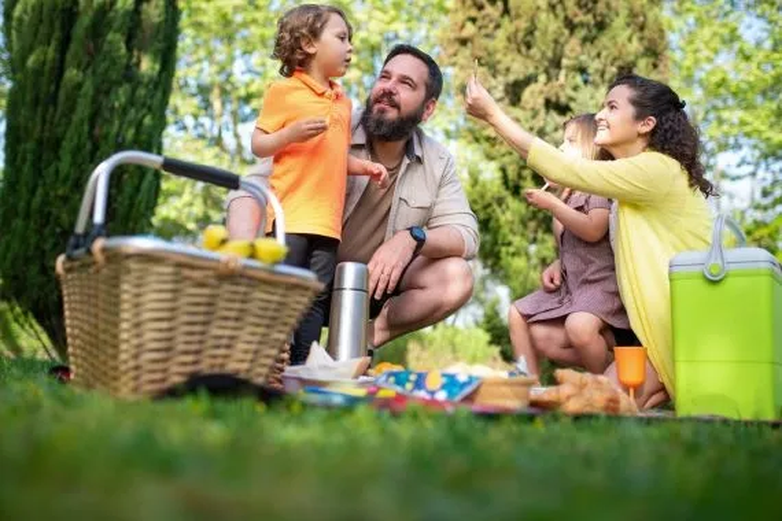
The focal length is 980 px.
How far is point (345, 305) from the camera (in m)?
3.78
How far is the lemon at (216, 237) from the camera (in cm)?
257.4
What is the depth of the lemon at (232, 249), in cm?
246.1
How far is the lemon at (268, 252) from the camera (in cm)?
243.0
